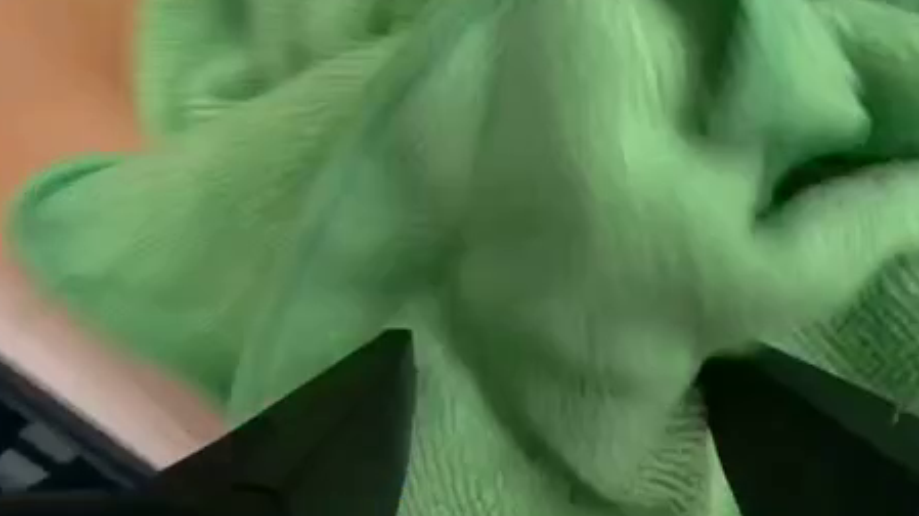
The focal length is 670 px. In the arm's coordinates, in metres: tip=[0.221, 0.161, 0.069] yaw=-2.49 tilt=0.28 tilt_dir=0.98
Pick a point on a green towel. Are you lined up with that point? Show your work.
Green towel: at (545, 345)
Where the gripper would land: (565, 358)
Offset right in the image ≈ -0.002 m
Offset up in the image ≈ 0.008 m
Image right, in the arm's axes = (cos(yaw), sin(yaw)) = (cos(-2.49), sin(-2.49)) = (-0.795, -0.606)
Image up, in the arm's axes = (-sin(yaw), cos(yaw)) = (0.606, -0.795)
Move = offset right × image right + offset up × image up = -0.002 × (-0.795, -0.606) + 0.008 × (0.606, -0.795) = (0.006, -0.005) m
Target = tip + move = (0.221, 0.161) + (0.006, -0.005) = (0.227, 0.156) m
Distance to move = √(0.006² + (-0.005)²) = 0.008 m
Lined up (within 0.02 m)? 0.008 < 0.02, so yes
